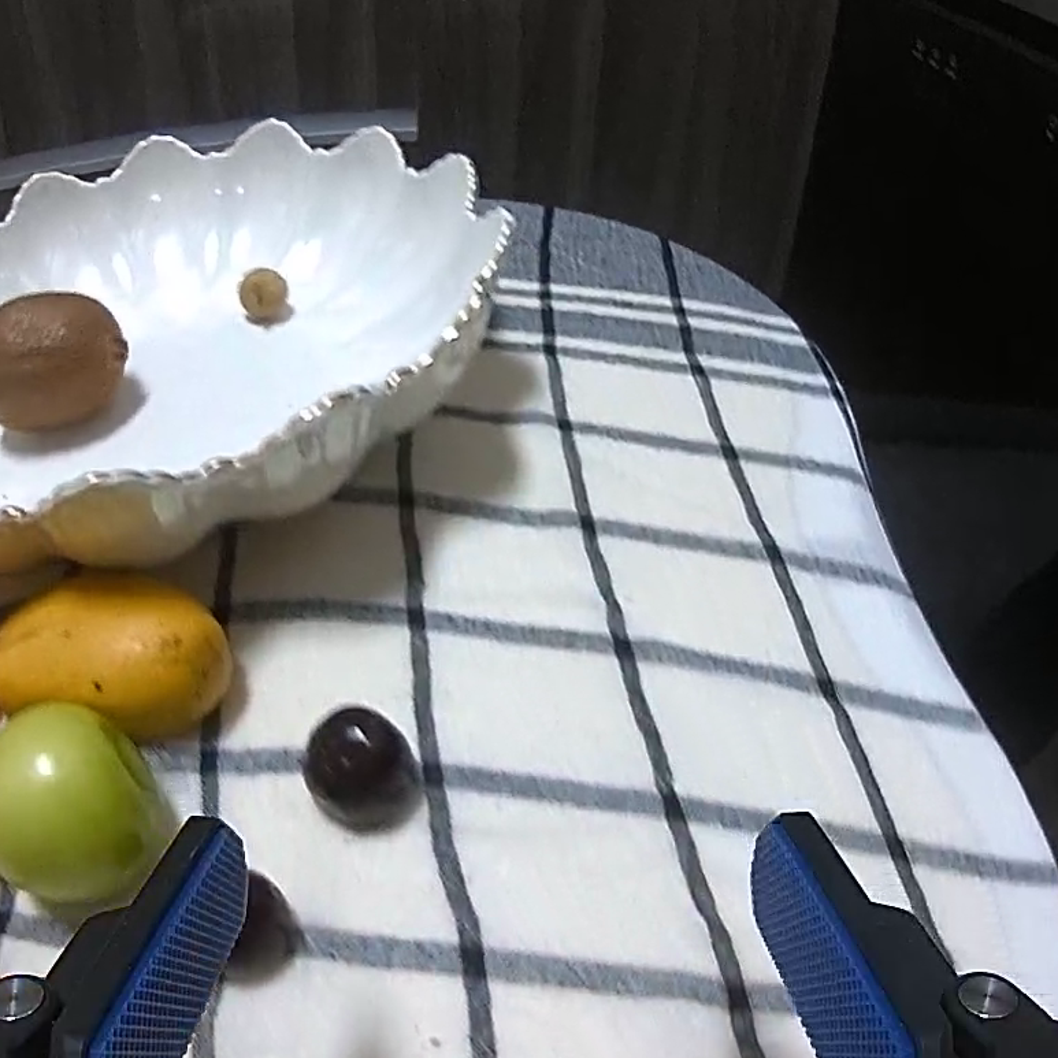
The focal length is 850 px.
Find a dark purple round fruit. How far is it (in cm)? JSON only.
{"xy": [359, 767], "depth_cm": 19.7}
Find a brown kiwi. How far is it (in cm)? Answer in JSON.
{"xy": [47, 352], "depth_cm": 27.7}
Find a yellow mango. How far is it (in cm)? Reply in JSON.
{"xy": [130, 649], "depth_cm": 20.4}
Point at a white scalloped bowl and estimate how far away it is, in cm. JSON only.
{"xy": [229, 420], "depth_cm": 30.6}
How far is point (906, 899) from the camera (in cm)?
19.1
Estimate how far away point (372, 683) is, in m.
0.24
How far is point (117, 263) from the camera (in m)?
0.36
